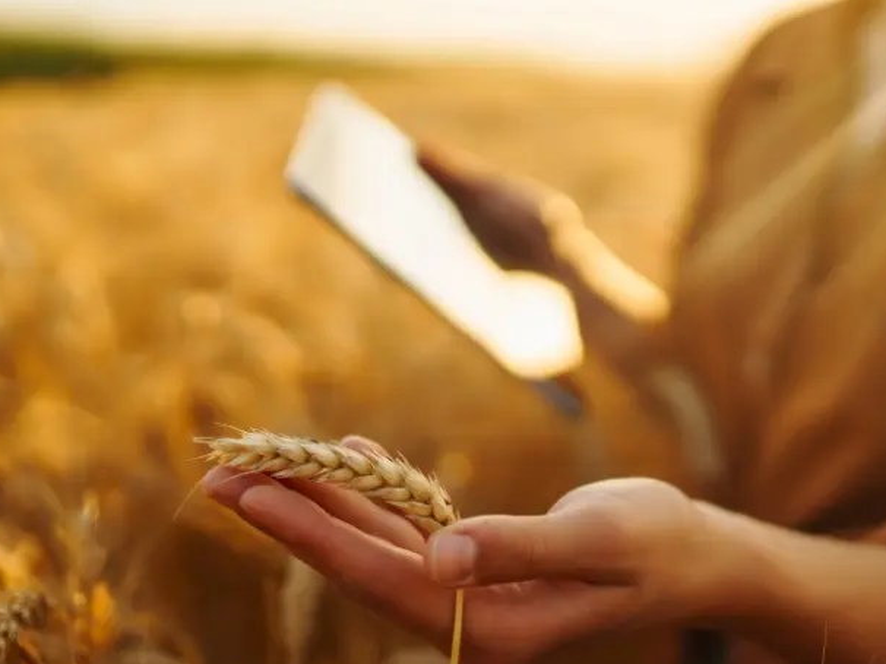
- For real, which is bigger: the tablet or the wheat stalk at [341, 473]?
- Probably the tablet.
- Could you check which is nearer to the camera, the tablet or the wheat stalk at [341, 473]?
- It's the wheat stalk.
